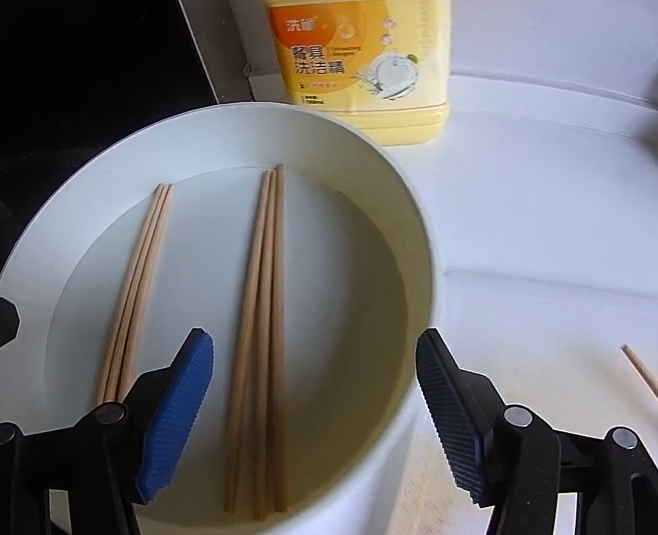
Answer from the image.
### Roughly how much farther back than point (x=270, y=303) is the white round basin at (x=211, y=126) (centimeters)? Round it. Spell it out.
four centimetres

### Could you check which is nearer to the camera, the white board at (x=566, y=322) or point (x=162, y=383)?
point (x=162, y=383)

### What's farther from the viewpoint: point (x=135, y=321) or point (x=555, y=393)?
point (x=135, y=321)

